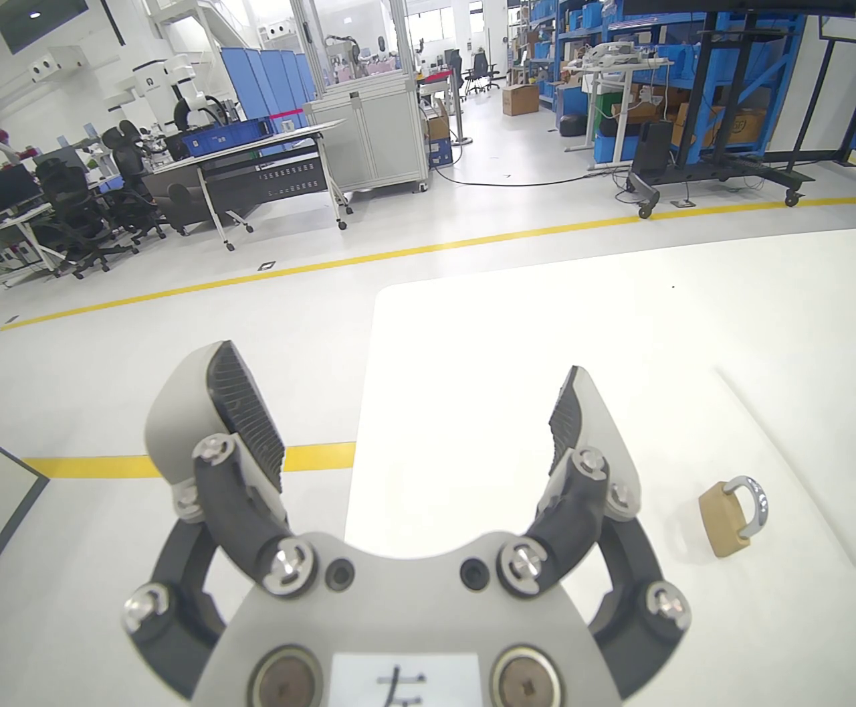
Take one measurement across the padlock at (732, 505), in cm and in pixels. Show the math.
True size ≈ 4.3 cm
Endpoints: (723, 481), (748, 545)
Apparent size = sqrt((748 - 723)^2 + (545 - 481)^2) = 69 px
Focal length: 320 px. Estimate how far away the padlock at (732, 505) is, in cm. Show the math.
Distance = focal length * true size / apparent size = 320 * 4.3 / 69 = 19.9 cm
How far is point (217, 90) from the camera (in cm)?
349.6
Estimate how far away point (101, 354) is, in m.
1.678
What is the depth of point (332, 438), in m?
1.090
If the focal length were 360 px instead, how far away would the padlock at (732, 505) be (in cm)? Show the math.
Distance = focal length * true size / apparent size = 360 * 4.3 / 69 = 22.4 cm
